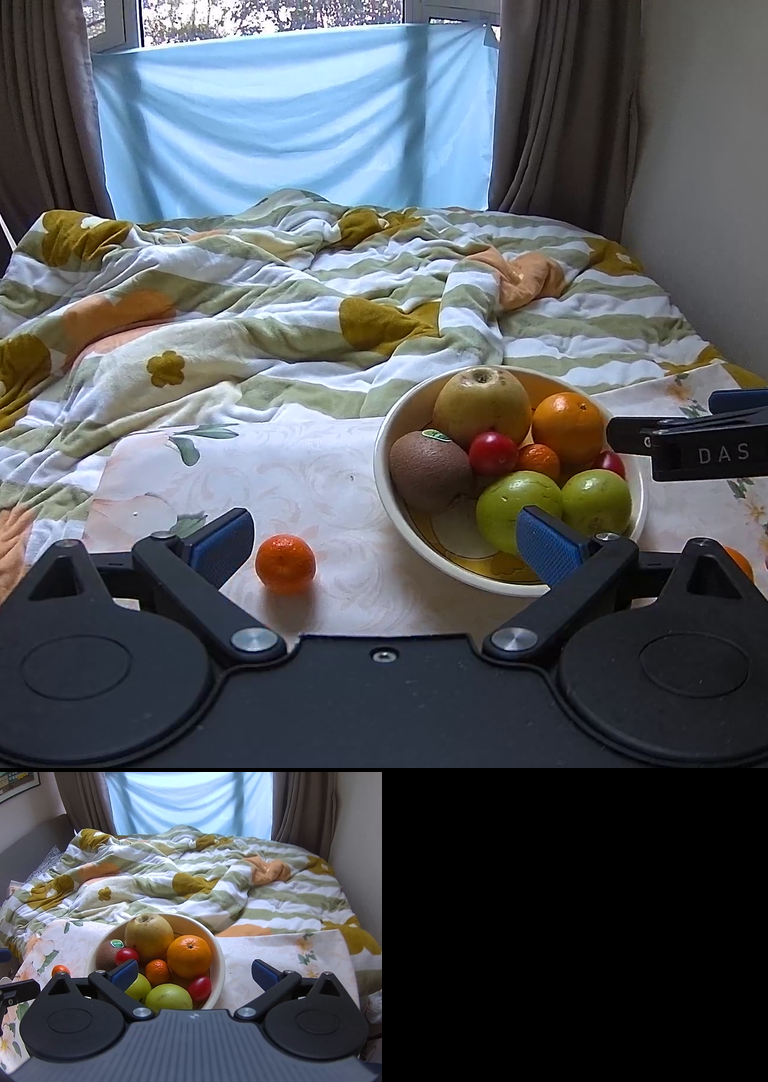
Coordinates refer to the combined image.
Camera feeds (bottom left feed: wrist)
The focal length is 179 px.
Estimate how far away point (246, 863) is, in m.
0.70
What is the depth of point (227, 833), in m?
1.27
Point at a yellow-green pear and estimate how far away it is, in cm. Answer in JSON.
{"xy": [149, 936], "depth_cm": 22.7}
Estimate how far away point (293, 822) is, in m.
0.93
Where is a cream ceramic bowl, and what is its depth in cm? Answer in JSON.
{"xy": [218, 962], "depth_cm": 21.7}
